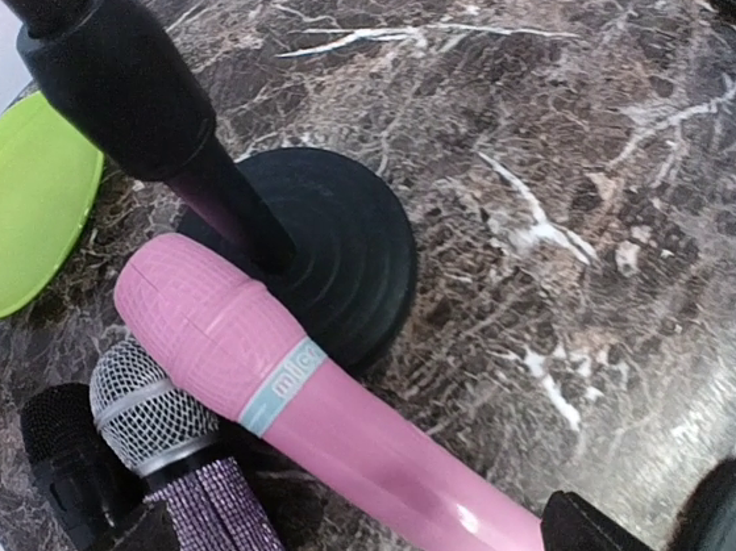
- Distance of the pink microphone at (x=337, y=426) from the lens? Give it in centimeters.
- 13.0 cm
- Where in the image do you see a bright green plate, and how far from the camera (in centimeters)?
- (x=13, y=215), 21.5 cm
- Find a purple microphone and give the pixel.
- (x=224, y=539)
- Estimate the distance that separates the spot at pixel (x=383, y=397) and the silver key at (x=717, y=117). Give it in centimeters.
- I'd need a view that shows the silver key, and this one doesn't.
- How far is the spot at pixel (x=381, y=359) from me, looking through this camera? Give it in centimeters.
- 18.1 cm
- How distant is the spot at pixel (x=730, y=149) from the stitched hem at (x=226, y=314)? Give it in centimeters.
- I don't see any stitched hem in this image.
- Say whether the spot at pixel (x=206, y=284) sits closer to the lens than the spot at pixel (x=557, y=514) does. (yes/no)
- No
